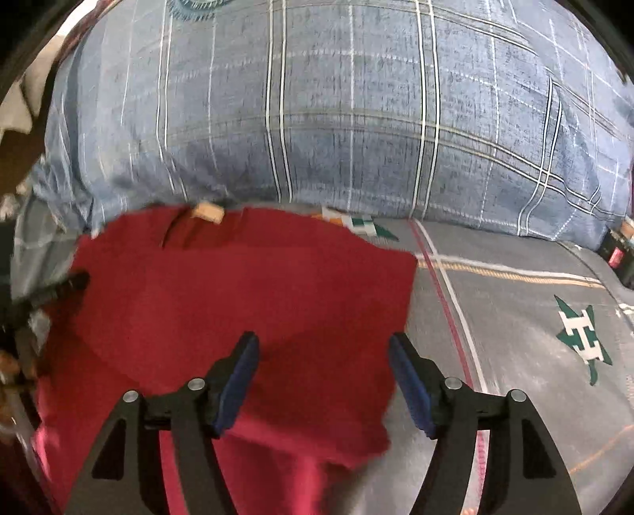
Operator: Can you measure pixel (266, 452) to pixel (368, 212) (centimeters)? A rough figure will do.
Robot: 24 cm
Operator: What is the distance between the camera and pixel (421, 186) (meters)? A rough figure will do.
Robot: 0.24 m
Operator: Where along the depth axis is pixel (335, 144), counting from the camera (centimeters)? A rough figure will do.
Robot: 23 cm
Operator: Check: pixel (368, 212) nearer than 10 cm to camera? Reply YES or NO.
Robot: NO
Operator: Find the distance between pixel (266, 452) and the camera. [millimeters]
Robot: 96 mm
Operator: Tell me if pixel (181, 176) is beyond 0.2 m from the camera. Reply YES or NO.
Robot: YES
